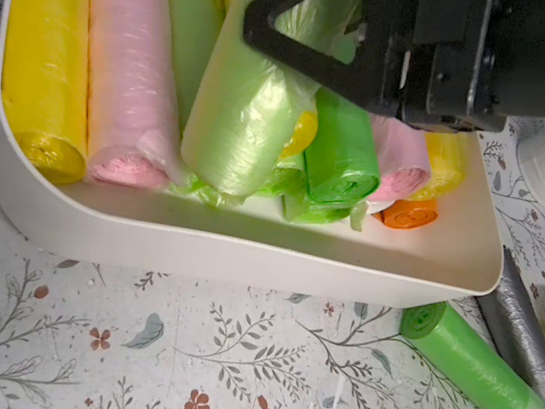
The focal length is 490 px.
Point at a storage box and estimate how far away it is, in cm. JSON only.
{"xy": [225, 248], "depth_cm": 23.9}
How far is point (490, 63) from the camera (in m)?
0.15
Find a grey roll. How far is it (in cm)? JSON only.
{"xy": [523, 340], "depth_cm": 43.6}
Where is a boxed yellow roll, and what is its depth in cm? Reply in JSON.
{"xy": [44, 49], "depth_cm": 23.8}
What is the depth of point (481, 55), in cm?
14.7
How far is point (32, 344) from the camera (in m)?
0.24
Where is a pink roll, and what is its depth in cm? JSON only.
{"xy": [132, 64], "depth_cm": 26.1}
